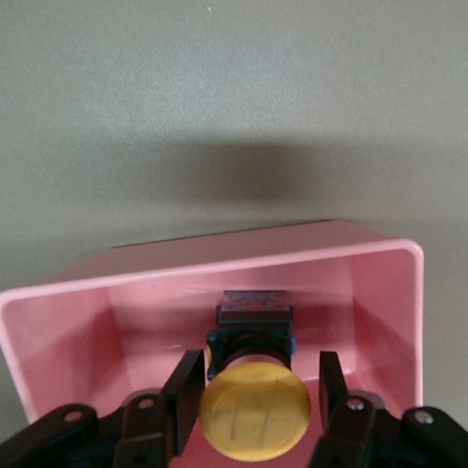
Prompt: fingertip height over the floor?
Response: About 45 mm

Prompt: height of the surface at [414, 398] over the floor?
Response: About 66 mm

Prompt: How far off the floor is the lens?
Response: About 189 mm

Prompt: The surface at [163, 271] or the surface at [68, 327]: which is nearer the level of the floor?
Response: The surface at [68, 327]

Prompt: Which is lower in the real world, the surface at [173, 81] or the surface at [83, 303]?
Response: The surface at [173, 81]

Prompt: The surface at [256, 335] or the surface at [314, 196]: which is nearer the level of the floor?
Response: The surface at [314, 196]

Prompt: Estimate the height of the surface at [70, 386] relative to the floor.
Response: About 50 mm

